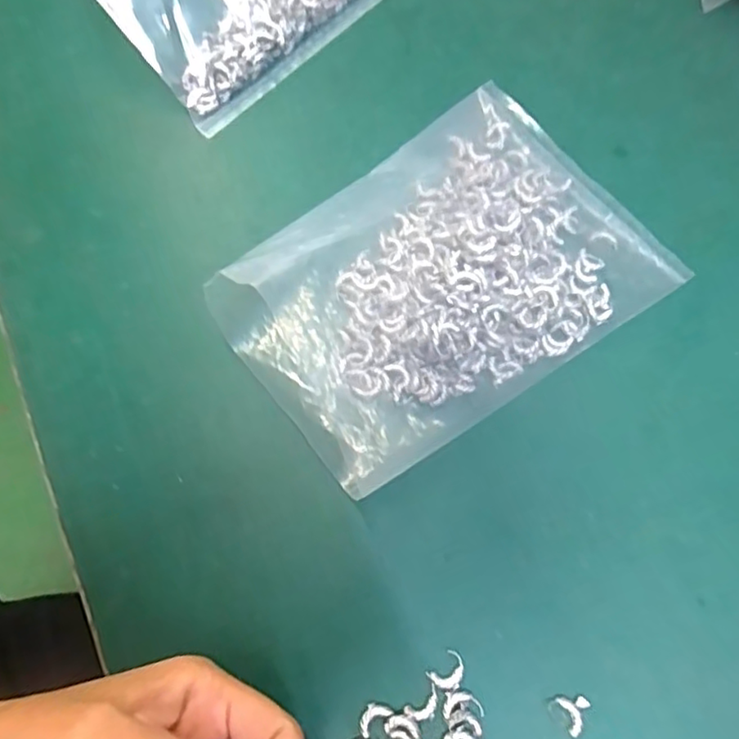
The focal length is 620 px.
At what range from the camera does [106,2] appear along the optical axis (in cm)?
30.9

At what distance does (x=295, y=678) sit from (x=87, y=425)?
143 millimetres

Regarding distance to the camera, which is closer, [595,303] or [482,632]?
[482,632]

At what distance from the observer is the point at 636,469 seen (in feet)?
0.899

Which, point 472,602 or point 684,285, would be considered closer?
point 472,602

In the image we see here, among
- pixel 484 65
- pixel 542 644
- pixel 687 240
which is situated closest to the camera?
pixel 542 644

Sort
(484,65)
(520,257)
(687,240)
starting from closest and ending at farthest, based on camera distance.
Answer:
(520,257) → (687,240) → (484,65)

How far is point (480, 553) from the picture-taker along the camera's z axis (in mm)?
261

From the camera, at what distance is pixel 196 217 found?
319 mm

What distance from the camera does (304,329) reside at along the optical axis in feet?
0.968

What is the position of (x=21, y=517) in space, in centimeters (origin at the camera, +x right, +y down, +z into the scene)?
(-52.1, 22.1, 92.4)

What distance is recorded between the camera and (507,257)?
0.278 meters

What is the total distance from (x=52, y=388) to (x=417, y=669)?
0.673ft

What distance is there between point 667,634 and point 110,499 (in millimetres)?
241

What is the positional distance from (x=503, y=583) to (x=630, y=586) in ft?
0.176

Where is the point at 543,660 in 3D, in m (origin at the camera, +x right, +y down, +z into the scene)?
(0.070, 0.117, 0.248)

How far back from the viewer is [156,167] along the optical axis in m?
0.326

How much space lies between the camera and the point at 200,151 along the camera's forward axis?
330mm

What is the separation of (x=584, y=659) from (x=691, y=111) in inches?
11.30

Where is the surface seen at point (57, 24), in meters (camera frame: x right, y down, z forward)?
(-0.176, -0.194, 0.348)

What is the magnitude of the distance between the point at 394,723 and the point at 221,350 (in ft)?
0.567

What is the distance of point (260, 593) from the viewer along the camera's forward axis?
0.256 m
